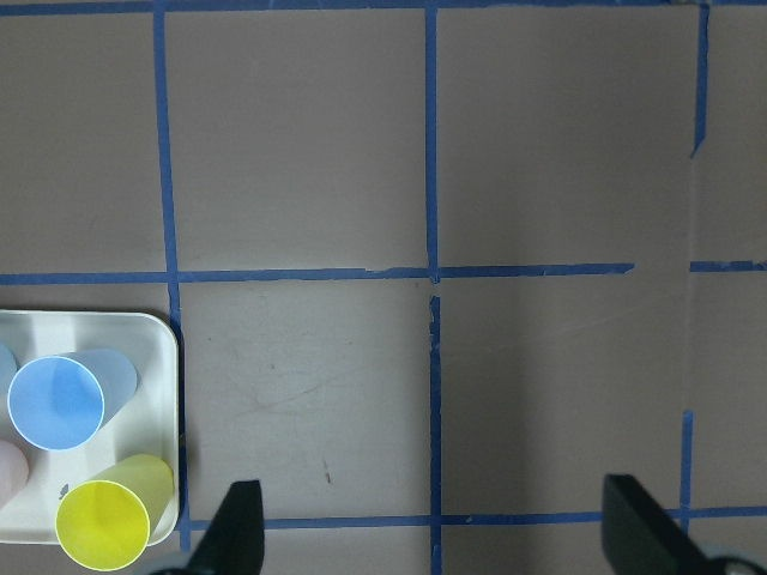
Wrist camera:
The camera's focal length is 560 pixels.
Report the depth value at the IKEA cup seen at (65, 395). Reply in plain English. The distance from the camera to the IKEA cup seen at (65, 395) comes out to 482 millimeters.
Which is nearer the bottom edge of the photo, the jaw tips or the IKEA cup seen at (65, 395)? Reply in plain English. The jaw tips are closer to the bottom edge than the IKEA cup seen at (65, 395).
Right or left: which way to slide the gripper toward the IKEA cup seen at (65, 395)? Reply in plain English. To bring the tool in line with the IKEA cup seen at (65, 395), nudge it left.
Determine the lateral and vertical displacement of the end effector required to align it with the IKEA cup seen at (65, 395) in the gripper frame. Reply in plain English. To center the IKEA cup seen at (65, 395) on the tool axis, the gripper moves 294 millimeters to the left and 71 millimeters down.
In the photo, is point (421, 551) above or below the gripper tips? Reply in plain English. Point (421, 551) appears below the gripper tips in the photo.
